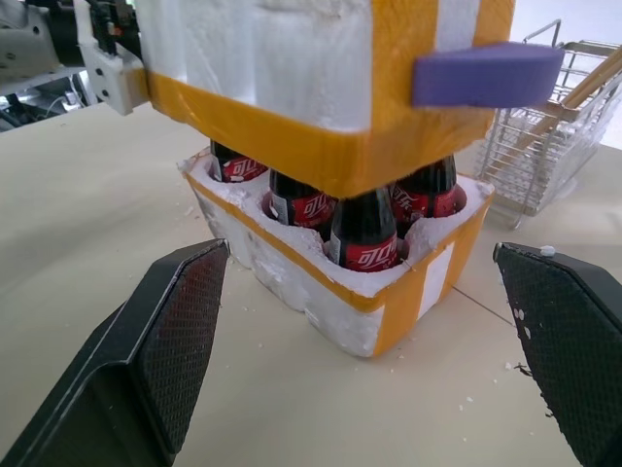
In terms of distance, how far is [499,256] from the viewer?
0.101 metres

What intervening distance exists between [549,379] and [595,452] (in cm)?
1.4

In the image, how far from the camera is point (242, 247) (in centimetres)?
36.6

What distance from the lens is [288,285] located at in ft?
1.076

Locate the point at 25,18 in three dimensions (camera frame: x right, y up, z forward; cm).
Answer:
(-21.3, 16.3, 28.8)

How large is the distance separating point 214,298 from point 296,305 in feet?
0.821

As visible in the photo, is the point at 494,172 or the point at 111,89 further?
the point at 494,172

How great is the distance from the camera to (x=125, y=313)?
64 millimetres

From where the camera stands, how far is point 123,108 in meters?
0.275

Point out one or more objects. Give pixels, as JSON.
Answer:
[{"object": "wire basket", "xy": [545, 135]}]

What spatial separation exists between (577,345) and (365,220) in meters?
0.175

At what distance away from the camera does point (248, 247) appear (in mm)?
351

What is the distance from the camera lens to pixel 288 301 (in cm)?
34.8

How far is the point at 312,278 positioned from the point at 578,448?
0.216 meters

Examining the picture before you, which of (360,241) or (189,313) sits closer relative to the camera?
(189,313)

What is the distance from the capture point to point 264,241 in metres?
0.310

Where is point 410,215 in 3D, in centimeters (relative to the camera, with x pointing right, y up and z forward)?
(8.1, 1.4, 29.8)

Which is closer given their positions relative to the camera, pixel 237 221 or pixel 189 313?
pixel 189 313
